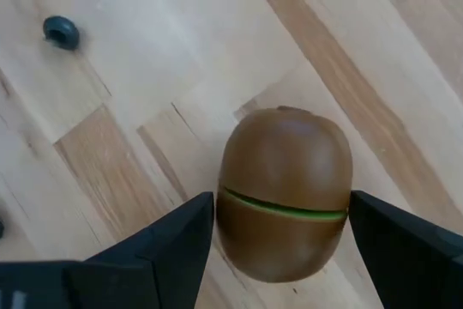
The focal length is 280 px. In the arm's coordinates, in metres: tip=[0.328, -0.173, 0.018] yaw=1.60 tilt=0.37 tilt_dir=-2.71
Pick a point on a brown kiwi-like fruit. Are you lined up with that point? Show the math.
Brown kiwi-like fruit: at (285, 178)
Going straight down, the gripper lands at: (284, 203)
Gap right in the image ≈ 0.001 m
Gap up in the image ≈ 0.011 m
Image right, in the arm's axes = (cos(yaw), sin(yaw)) = (cos(1.60), sin(1.60)) = (-0.029, 1.000)
Image up, in the arm's axes = (-sin(yaw), cos(yaw)) = (-1.000, -0.029)
Move = gap right * image right + gap up * image up = 0.001 * (-0.029, 1.000) + 0.011 * (-1.000, -0.029) = (-0.011, 0.001) m
Target = tip + move = (0.328, -0.173) + (-0.011, 0.001) = (0.317, -0.172) m
Length of the move = sqrt((-0.011)^2 + 0.001^2) = 0.011 m
Lined up (within 0.02 m)? 0.011 < 0.02, so yes
